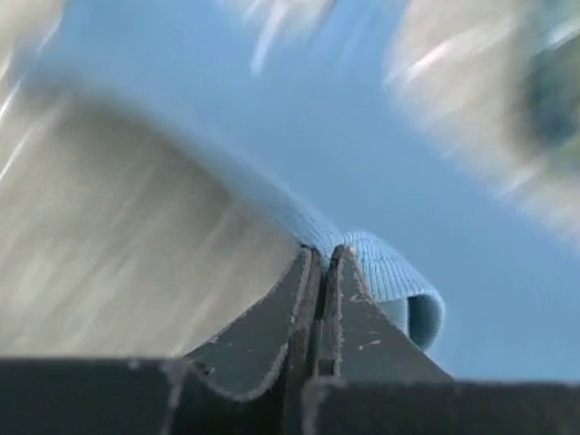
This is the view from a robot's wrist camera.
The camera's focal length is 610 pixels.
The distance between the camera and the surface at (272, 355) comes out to 0.083m.
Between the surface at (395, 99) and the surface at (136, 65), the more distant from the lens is the surface at (395, 99).
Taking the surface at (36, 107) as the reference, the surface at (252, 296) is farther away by 0.098m.
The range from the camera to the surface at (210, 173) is 0.505m.
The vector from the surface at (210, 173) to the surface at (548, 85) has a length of 0.445m.
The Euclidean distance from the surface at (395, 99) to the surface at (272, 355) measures 0.570m.
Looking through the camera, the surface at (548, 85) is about 0.702m away.
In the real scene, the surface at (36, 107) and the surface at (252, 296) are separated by 0.226m, point to point.
